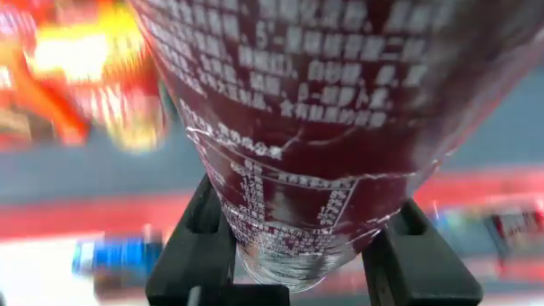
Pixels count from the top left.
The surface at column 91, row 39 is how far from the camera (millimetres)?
209 millimetres
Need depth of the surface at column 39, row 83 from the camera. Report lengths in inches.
9.0 inches
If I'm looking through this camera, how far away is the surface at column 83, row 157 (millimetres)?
285 millimetres
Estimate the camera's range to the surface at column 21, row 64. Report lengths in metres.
0.214 metres
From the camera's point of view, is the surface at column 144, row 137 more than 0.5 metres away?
No
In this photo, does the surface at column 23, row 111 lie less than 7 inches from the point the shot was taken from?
No
